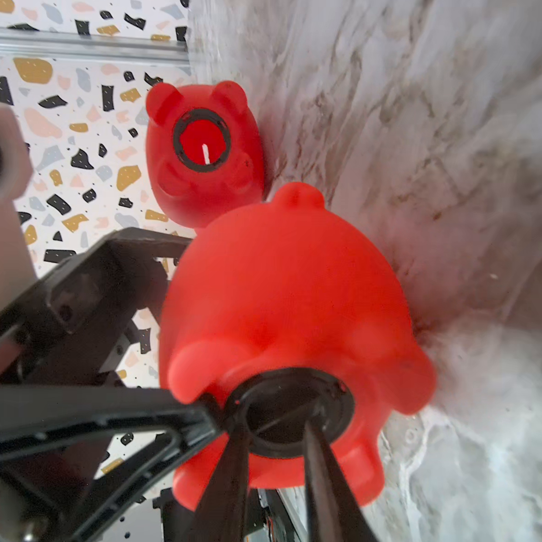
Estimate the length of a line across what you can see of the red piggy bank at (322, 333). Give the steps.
Physical span ~ 6.8 cm
Edges: (232, 414), (393, 271)
Apparent span = sqrt((393 - 232)**2 + (414 - 271)**2) = 215 px
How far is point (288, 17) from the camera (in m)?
0.204
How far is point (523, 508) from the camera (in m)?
0.097
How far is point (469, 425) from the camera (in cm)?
11.2
